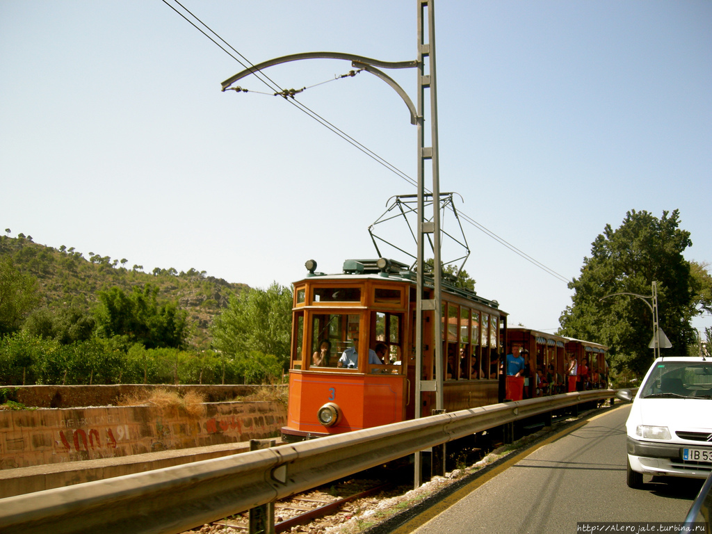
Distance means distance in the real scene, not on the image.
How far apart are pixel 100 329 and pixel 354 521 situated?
4144 cm

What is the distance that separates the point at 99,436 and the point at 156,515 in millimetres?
12075

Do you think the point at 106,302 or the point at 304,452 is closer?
the point at 304,452

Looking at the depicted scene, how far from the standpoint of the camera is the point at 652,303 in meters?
46.1

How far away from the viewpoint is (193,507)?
11.0ft

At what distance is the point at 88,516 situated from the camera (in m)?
2.78

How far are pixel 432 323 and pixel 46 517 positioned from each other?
8.70 metres

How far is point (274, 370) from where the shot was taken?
1152 inches

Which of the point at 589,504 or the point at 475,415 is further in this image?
the point at 475,415

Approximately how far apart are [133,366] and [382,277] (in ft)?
44.5

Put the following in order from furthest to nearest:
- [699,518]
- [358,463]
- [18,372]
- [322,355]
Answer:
1. [18,372]
2. [322,355]
3. [358,463]
4. [699,518]

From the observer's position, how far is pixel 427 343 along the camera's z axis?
35.6ft

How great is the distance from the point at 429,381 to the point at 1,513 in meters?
7.09

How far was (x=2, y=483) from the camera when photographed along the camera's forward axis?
980 cm

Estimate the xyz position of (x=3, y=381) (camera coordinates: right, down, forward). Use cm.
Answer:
(-984, 319, 1738)

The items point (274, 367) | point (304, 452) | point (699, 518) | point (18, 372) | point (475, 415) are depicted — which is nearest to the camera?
point (699, 518)

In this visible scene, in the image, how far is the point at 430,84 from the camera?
31.1 ft

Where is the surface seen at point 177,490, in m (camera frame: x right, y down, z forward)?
(-0.94, 1.18, 3.27)

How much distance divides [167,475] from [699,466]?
511 cm

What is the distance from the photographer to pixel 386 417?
9906 mm

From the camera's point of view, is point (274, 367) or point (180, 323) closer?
point (274, 367)

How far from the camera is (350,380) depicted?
9.79 metres

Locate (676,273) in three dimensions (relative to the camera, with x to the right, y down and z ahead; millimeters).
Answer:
(25414, 524, 49375)
